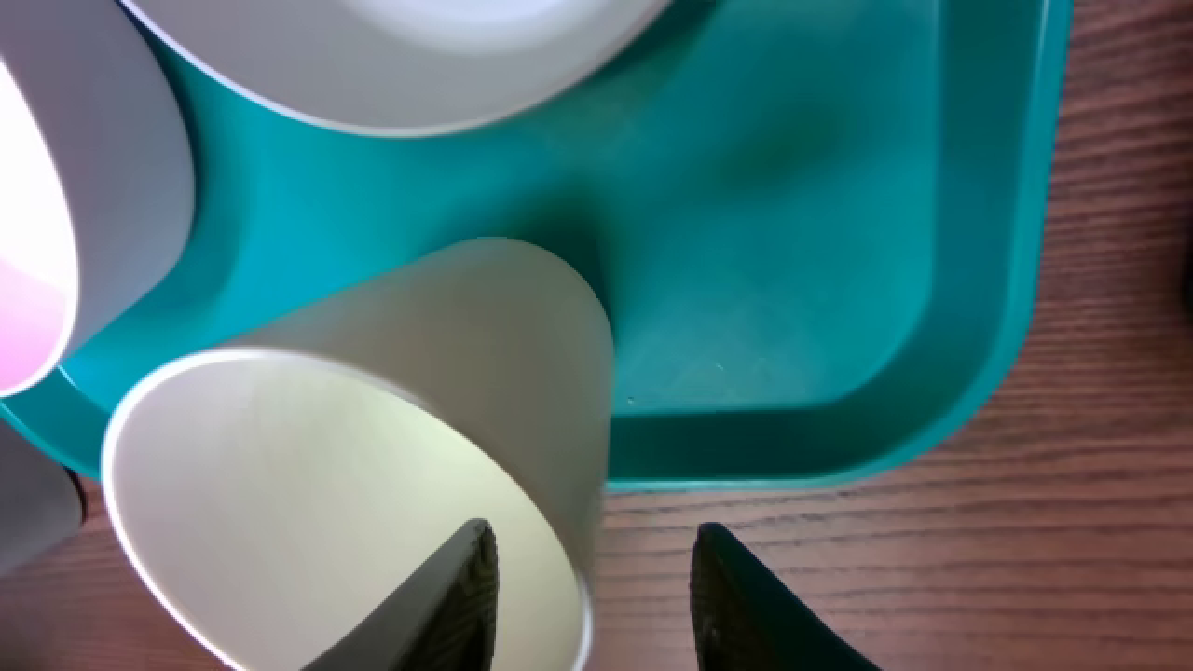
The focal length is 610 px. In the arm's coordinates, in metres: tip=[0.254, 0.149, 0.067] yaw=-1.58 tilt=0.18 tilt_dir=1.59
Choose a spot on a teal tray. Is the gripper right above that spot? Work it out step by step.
Teal tray: pixel (780, 179)
Where the gripper would land: (589, 554)
Error right in the image ≈ 0.030 m
Error up in the image ≈ 0.046 m
Image right, in the arm's axes = (cos(yaw), sin(yaw)) = (cos(-1.58), sin(-1.58)) = (-0.009, -1.000)
Image up, in the arm's axes = (-sin(yaw), cos(yaw)) = (1.000, -0.009)
Move = error right × image right + error up × image up = 0.030 × (-0.009, -1.000) + 0.046 × (1.000, -0.009) = (0.046, -0.030) m
New position = tip + move = (0.254, 0.149) + (0.046, -0.030) = (0.300, 0.119) m
Length of the move = √(0.046² + (-0.030)²) = 0.055 m
Lined up (within 0.02 m)? 0.055 ≥ 0.02, so no
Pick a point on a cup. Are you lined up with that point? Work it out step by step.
Cup: pixel (332, 422)
Where the gripper would land: (589, 554)
Error right in the image ≈ -0.064 m
Error up in the image ≈ -0.003 m
Image right, in the arm's axes = (cos(yaw), sin(yaw)) = (cos(-1.58), sin(-1.58)) = (-0.009, -1.000)
Image up, in the arm's axes = (-sin(yaw), cos(yaw)) = (1.000, -0.009)
Move = error right × image right + error up × image up = -0.064 × (-0.009, -1.000) + (-0.003) × (1.000, -0.009) = (-0.002, 0.064) m
New position = tip + move = (0.254, 0.149) + (-0.002, 0.064) = (0.252, 0.213) m
Length of the move = √((-0.002)² + 0.064²) = 0.064 m
Lined up (within 0.02 m)? 0.064 ≥ 0.02, so no
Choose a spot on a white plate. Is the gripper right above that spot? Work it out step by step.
White plate: pixel (399, 68)
Where the gripper would land: (589, 554)
Error right in the image ≈ -0.047 m
Error up in the image ≈ 0.070 m
Image right, in the arm's axes = (cos(yaw), sin(yaw)) = (cos(-1.58), sin(-1.58)) = (-0.009, -1.000)
Image up, in the arm's axes = (-sin(yaw), cos(yaw)) = (1.000, -0.009)
Move = error right × image right + error up × image up = -0.047 × (-0.009, -1.000) + 0.070 × (1.000, -0.009) = (0.070, 0.046) m
New position = tip + move = (0.254, 0.149) + (0.070, 0.046) = (0.324, 0.195) m
Length of the move = √(0.070² + 0.046²) = 0.084 m
Lined up (within 0.02 m)? 0.084 ≥ 0.02, so no
